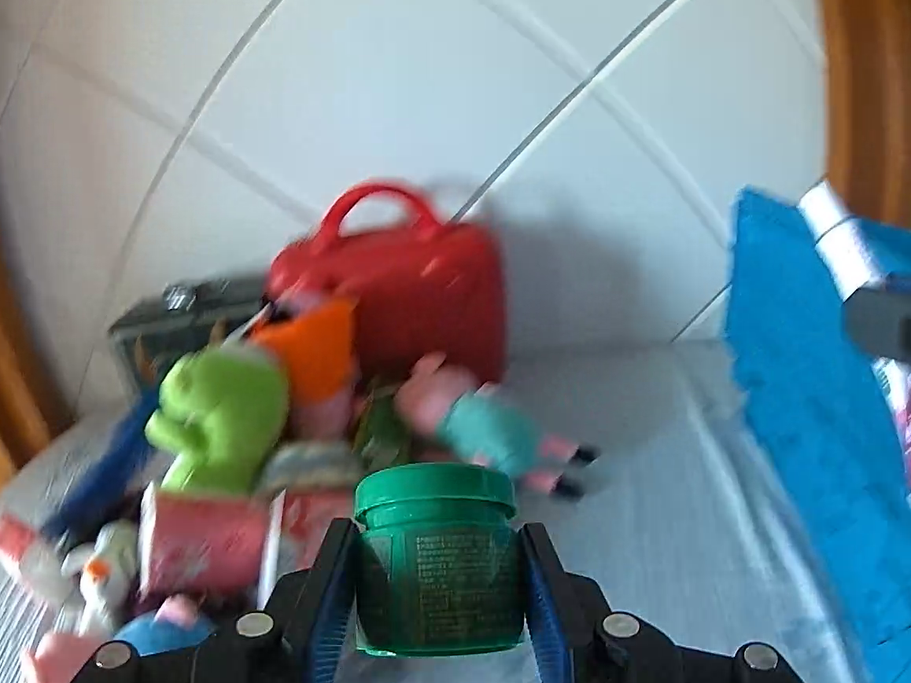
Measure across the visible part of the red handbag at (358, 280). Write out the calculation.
True size ≈ 27.8 cm
Edges: (268, 280), (502, 281)
Size in the image = sqrt((502 - 268)^2 + (281 - 280)^2) = 234 px
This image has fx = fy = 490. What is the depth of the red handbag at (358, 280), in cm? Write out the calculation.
Depth = focal length * true size / size in the image = 490 * 27.8 / 234 = 58.2 cm
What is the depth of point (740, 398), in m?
0.584
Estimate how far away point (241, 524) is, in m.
0.371
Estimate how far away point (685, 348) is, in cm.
71.4
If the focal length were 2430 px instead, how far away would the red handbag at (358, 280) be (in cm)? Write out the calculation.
Depth = focal length * true size / size in the image = 2430 * 27.8 / 234 = 288.7 cm
